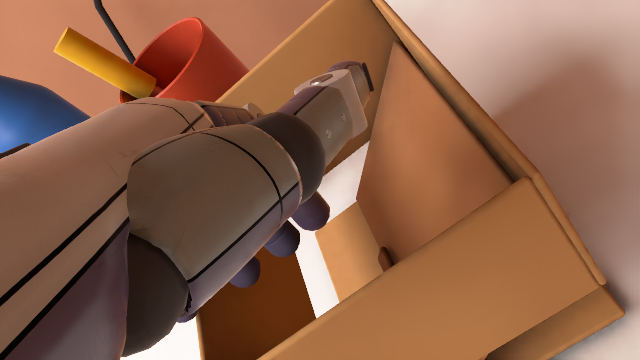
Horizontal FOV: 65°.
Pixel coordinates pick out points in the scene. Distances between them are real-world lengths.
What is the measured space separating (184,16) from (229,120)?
3.856ft

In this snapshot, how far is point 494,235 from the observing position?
0.494 feet

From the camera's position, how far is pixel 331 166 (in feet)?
1.045

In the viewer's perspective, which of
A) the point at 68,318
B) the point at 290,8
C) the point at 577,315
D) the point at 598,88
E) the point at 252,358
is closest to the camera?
the point at 68,318

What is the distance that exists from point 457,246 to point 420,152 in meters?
0.109

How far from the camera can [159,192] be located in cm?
8.4

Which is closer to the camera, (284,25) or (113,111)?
(113,111)

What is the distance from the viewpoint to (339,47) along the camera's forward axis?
0.263 metres

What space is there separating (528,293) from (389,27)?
0.151m

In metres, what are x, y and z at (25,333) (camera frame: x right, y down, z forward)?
(-0.033, 0.017, 0.056)

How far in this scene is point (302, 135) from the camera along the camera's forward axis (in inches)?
4.33

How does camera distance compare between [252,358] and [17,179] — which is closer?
[17,179]

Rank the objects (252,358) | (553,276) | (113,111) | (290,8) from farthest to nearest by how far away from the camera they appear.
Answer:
(290,8)
(252,358)
(553,276)
(113,111)

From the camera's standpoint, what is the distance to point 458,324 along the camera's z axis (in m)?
0.184

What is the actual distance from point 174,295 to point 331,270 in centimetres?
25.7

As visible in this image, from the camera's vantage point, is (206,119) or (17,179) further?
(206,119)

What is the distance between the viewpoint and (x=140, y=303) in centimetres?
7.7

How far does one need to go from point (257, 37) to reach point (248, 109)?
1.196 meters

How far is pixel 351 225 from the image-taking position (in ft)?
1.122

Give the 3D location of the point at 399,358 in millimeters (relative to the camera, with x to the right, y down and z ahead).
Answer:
(30, 67, 189)

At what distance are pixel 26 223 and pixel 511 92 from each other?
315mm

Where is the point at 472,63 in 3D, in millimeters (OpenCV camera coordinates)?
(109, -83, 359)

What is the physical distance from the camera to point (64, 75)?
1231 millimetres
